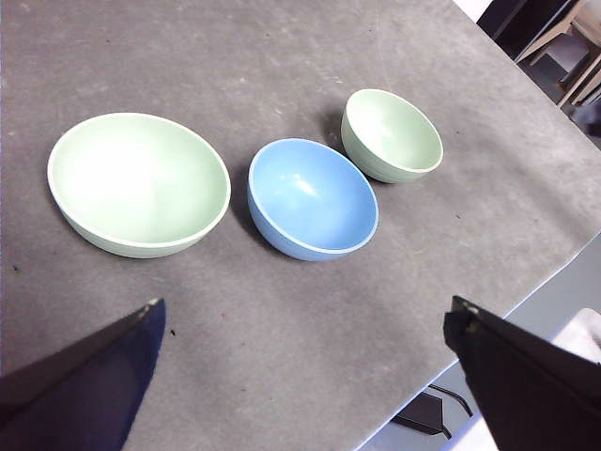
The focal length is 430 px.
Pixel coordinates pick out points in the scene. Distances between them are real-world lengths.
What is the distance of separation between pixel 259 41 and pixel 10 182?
0.383m

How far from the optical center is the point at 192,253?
0.387 m

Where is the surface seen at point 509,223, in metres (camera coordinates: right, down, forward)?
(0.286, -0.004, 0.608)

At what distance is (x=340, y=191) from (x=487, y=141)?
1.260 ft

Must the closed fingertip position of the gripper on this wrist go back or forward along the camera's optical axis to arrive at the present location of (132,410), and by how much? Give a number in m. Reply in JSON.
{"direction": "back", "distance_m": 0.021}

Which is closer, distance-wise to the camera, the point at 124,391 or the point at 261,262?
the point at 124,391

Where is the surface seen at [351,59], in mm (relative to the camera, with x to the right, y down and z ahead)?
(70, -267, 685)

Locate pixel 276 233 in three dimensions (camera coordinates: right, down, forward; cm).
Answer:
(-2.7, 0.6, 37.0)

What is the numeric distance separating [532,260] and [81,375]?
0.606 m

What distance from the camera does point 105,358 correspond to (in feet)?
0.322

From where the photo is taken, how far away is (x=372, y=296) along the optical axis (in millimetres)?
440

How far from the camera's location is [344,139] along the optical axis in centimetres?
52.4

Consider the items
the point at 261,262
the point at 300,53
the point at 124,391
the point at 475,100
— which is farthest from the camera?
the point at 475,100

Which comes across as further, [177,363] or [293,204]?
[293,204]

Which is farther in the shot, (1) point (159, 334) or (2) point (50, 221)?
(2) point (50, 221)

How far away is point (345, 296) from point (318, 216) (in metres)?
0.088

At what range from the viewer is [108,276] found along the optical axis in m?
0.346

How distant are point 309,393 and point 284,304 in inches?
3.13

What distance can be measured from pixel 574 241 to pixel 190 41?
62.0 centimetres

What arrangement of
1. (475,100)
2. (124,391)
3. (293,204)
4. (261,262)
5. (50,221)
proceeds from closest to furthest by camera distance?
(124,391)
(50,221)
(261,262)
(293,204)
(475,100)

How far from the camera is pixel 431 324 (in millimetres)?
450

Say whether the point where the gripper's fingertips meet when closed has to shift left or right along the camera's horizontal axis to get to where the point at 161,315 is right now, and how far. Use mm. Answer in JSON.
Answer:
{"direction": "left", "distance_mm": 44}

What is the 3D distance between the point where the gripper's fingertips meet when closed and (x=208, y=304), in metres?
0.251

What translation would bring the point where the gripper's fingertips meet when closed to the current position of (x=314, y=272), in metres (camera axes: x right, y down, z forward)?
(0.007, 0.020, 0.295)

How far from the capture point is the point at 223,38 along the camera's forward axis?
578 millimetres

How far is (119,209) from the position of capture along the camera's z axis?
1.225ft

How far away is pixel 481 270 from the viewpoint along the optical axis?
529 mm
